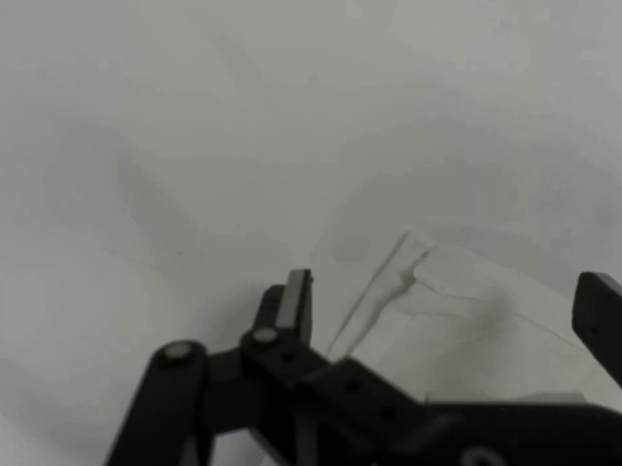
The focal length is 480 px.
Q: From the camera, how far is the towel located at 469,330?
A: 19.3 cm
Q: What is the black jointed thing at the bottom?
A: It is part of the robot's gripper.
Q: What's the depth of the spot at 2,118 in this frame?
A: 15.8 cm
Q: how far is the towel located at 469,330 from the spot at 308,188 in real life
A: 8.9 cm
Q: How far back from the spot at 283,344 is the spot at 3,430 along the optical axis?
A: 6.9 cm
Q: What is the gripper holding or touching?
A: The gripper is over a creased white sheet, but it isn't clear whether it is touching or holding it.
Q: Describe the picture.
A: A black robot gripper is seen above a plain whitish surface, with a creased white sheet of cloth or paper near its fingers.
